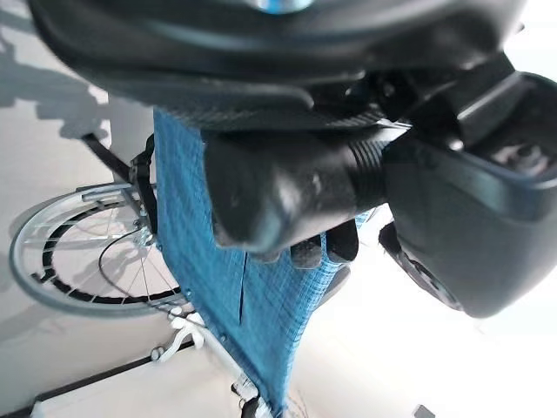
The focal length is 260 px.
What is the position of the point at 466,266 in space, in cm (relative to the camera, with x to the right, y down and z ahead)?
(4.4, 1.2, 6.7)

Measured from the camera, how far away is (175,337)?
1.49m

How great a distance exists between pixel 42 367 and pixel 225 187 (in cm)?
143.2

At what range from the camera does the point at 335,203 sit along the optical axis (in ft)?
0.26

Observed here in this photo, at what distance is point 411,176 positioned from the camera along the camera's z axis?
7.2cm

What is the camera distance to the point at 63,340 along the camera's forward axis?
1.00 meters

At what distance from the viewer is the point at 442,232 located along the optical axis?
70 millimetres

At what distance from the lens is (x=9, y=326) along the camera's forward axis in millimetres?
811

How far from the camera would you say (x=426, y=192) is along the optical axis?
0.07 m

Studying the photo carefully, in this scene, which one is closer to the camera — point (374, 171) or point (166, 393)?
point (374, 171)

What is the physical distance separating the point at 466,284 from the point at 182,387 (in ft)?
5.67

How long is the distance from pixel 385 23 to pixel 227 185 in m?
0.05

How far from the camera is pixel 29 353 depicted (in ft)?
3.01

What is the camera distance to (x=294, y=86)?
0.183 feet

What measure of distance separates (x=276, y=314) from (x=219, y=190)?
0.677 ft

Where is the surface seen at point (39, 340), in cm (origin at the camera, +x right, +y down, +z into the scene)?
(-89.8, 43.5, 92.4)

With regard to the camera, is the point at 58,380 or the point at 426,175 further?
the point at 58,380

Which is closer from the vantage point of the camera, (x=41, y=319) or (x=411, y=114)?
(x=411, y=114)

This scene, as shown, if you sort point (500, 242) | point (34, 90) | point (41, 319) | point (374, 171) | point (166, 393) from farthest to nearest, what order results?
point (166, 393) > point (41, 319) > point (34, 90) > point (374, 171) > point (500, 242)

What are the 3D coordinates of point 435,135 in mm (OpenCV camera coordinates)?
(35, -20, 64)

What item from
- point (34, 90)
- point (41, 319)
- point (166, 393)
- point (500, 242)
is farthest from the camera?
point (166, 393)

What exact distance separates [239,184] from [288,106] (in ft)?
0.08
